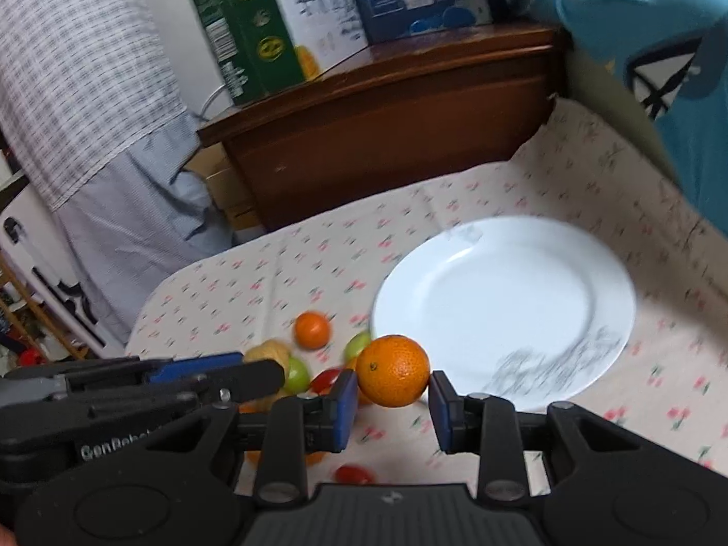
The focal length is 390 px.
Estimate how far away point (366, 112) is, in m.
0.44
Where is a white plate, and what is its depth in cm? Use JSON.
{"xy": [523, 308], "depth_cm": 28.7}
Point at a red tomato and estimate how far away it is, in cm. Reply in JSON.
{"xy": [348, 473], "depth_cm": 21.3}
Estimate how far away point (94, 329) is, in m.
0.76
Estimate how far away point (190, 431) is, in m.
0.08
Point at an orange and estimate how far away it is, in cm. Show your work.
Pixel: (394, 369)
Opposite edges: (393, 335), (393, 407)
Apparent size = 407 - 335 = 72 px
Physical size ≈ 2.9 cm
Distance = focal length * physical size / apparent size = 390 * 2.9 / 72 = 15.7 cm
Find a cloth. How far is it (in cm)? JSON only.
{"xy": [701, 383], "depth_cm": 18.8}
